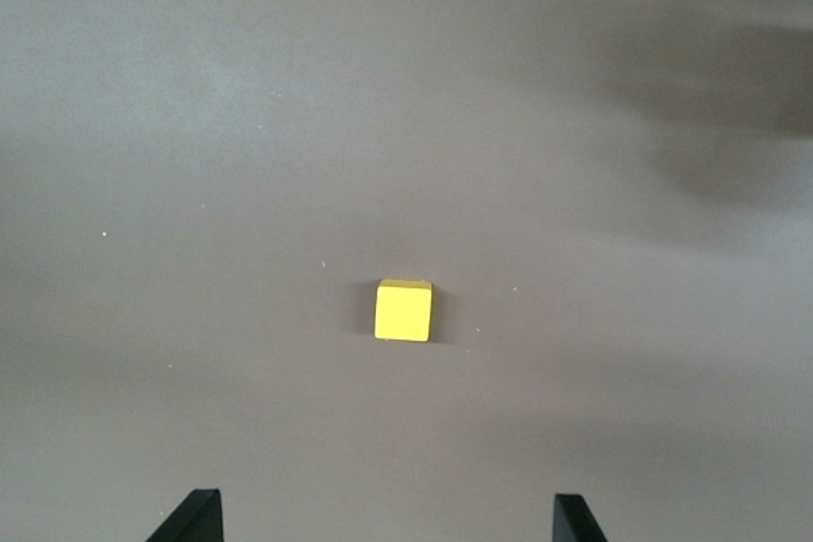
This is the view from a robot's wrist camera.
the yellow block real width:
1.9 inches
the yellow block depth estimate:
20.3 inches
